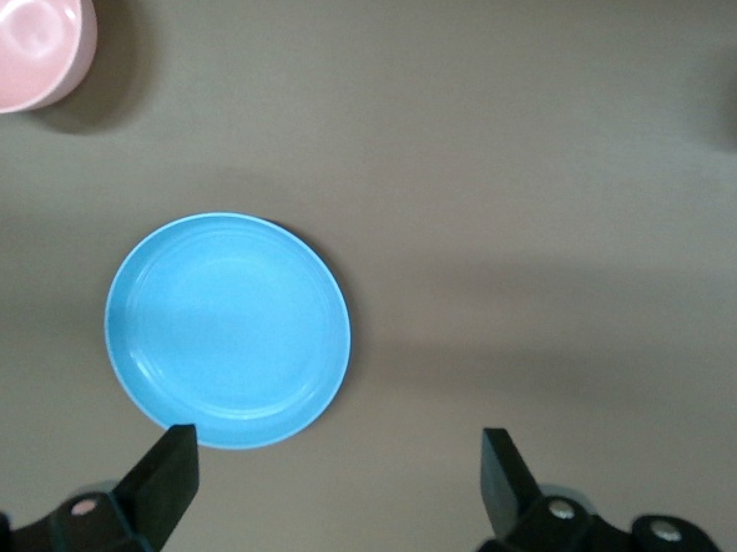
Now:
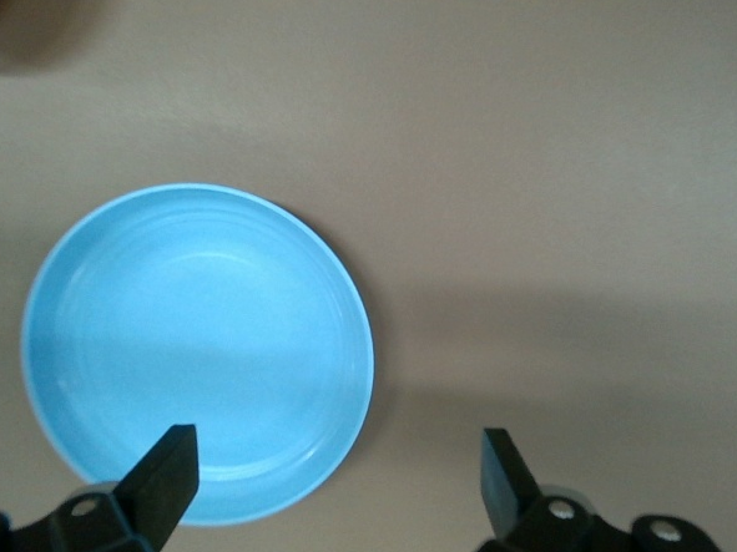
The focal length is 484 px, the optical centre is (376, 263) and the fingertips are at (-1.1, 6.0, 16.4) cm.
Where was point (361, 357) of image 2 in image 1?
[342, 329]
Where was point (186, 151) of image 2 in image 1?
[211, 187]
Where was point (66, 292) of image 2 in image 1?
[132, 289]
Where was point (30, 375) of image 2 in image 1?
[110, 347]
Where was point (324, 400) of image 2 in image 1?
[318, 359]
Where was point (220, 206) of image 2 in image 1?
[237, 226]
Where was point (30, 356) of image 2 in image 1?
[110, 335]
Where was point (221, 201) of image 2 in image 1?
[237, 223]
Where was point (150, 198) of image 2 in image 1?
[187, 224]
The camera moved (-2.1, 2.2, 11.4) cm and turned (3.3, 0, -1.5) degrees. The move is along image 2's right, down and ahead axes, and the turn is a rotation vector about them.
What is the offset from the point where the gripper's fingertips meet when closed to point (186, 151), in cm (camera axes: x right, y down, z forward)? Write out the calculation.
Same point in image 1: (211, 187)
Lens distortion: small
With the camera's turn undone = (211, 187) rotated by (-3.3, 0, 1.5) degrees = (214, 211)
Disparity in y = 211 − 151 = 60 px
Pixels from centre = 211 − 263 = -52 px
Depth = (focal length × move down − pixels from centre × move ahead) ÷ disparity = (484 × 2.2 − (-52) × 11.4) ÷ 60 = (1064.8 − (-592.8)) ÷ 60 = 1657.6 ÷ 60 = 27.6 cm
Right of the camera = (x − centre x) × depth ÷ focal length = (186 − 376) × 27.6 ÷ 484 = -10.8 cm
Down from the camera = (y − centre y) × depth ÷ focal length = (151 − 263) × 27.6 ÷ 484 = -6.4 cm
From the fingertips = (right, down, depth) − fingertips = (-10.8, -6.4, 27.6) − (-1.1, 6.0, 16.4) = (-9.7, -12.4, 11.2) cm
Between the fingers? no
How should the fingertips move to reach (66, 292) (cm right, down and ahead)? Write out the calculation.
Same point in image 1: (132, 289)
Lens distortion: small
With the camera's turn undone = (132, 289) rotated by (-3.3, 0, 1.5) degrees = (130, 311)
Disparity in x = 130 − 66 = 64 px
Pixels from centre = 130 − 376 = -246 px
Depth = (focal length × move right − pixels from centre × move ahead) ÷ disparity = (484 × (-2.1) − (-246) × 11.4) ÷ 64 = (-1016.4 − (-2804.4)) ÷ 64 = 1788 ÷ 64 = 27.9 cm
Right of the camera ≈ -18.1 cm
Down from the camera ≈ 1.7 cm
From the fingertips = (right, down, depth) − fingertips = (-18.1, 1.7, 27.9) − (-1.1, 6.0, 16.4) = (-17.0, -4.3, 11.5) cm
Between the fingers? no
